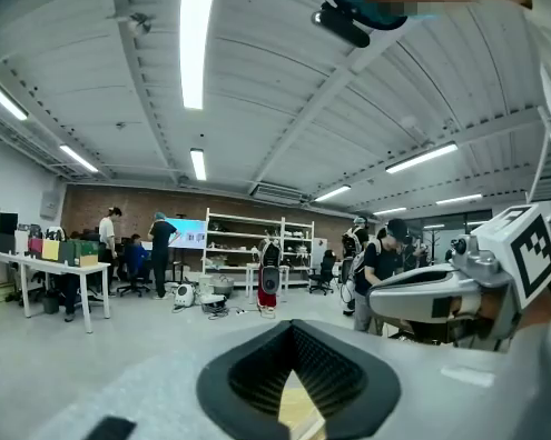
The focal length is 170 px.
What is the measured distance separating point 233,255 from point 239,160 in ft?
7.60

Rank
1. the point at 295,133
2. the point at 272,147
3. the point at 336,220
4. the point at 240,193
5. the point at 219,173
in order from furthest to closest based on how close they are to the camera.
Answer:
the point at 336,220 > the point at 240,193 > the point at 219,173 > the point at 272,147 > the point at 295,133

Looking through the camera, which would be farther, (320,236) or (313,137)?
(320,236)

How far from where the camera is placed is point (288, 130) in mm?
2347

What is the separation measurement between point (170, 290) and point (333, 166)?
172.25 inches

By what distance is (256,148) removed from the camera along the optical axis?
2.97 meters

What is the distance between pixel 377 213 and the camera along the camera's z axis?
16.716ft

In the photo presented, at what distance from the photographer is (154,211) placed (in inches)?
156.24

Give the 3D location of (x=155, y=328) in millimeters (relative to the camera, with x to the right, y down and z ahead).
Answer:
(-1582, 1350, 1652)

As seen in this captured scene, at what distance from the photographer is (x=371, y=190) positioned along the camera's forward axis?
423.8 centimetres

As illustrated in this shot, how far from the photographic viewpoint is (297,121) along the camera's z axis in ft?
6.88

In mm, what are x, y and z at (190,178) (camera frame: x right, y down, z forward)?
(-2246, -1137, 4228)

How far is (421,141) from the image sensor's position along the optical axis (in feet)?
6.69

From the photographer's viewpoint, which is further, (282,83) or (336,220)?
(336,220)

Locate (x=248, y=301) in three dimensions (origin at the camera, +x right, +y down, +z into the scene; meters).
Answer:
(-0.561, 1.654, 3.142)

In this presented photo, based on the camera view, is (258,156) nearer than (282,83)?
No

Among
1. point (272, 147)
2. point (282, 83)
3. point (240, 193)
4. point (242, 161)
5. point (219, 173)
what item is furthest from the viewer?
point (240, 193)

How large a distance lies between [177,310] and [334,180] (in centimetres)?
429.5

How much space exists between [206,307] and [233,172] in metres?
2.98

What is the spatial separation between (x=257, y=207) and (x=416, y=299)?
16.170ft

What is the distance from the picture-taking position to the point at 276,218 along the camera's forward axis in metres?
5.09

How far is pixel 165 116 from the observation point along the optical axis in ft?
6.84

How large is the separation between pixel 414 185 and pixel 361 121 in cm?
277.4
